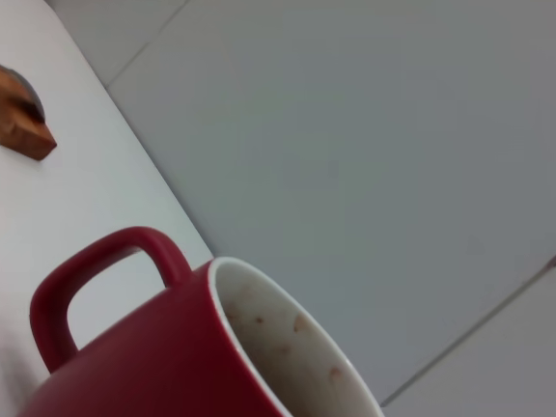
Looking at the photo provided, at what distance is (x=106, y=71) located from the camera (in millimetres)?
592

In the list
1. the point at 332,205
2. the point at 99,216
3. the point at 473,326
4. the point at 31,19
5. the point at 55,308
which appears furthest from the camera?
the point at 31,19

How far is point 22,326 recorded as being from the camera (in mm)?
218

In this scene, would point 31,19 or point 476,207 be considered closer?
point 476,207

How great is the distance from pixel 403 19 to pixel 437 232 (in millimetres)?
172

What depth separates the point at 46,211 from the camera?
0.295m

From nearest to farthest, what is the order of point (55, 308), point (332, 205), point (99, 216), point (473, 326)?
point (55, 308)
point (99, 216)
point (473, 326)
point (332, 205)

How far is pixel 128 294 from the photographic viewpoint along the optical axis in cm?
30.5

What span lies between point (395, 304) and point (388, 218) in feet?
0.209

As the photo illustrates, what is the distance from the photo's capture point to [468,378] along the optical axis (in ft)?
1.267

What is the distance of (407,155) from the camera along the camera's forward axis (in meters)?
0.439

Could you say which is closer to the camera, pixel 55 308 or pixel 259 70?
pixel 55 308

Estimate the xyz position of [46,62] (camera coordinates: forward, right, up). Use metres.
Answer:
(0.485, -0.189, 0.120)

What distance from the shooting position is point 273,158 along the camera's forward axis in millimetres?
490

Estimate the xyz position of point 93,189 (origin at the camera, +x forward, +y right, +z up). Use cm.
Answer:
(37.0, -11.6, 1.2)

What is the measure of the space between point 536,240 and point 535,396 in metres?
0.099

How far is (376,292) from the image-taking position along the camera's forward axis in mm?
426

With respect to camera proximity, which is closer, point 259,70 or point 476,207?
point 476,207

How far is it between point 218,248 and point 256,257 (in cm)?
3.8

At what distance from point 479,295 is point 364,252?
86 millimetres

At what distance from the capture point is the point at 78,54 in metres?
0.599

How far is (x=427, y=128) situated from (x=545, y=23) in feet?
0.353

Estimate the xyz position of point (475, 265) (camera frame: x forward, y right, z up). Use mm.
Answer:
(401, 135, -39)
